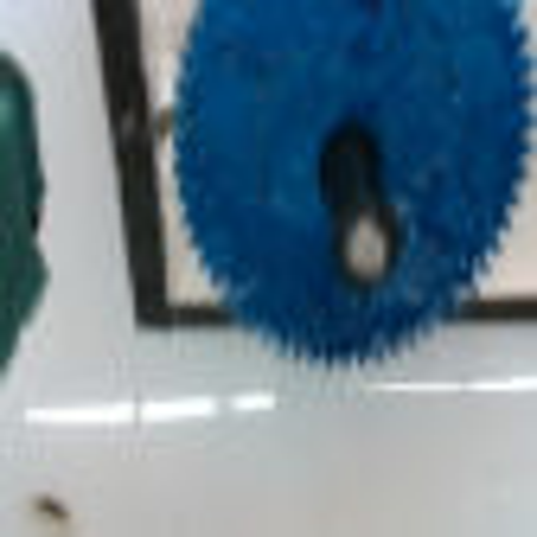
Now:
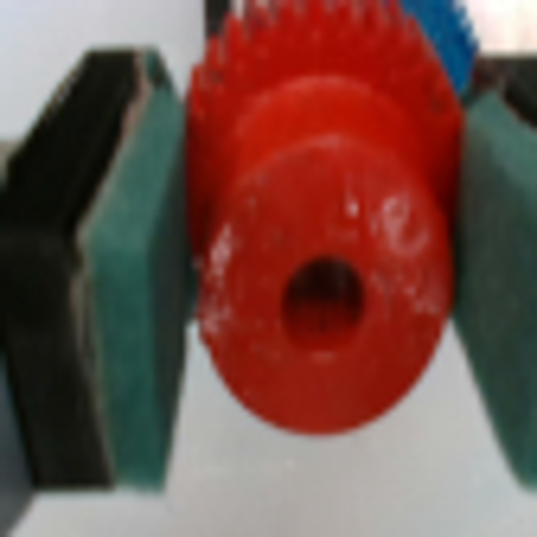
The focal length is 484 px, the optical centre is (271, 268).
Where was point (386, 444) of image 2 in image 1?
[368, 454]
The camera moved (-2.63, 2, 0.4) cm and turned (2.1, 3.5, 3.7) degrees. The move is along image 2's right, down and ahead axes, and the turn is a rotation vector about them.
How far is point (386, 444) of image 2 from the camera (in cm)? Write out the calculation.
Match in image 1: (368, 454)
Lens distortion: too large to triangulate
Depth by eye ≈ 37.3 cm
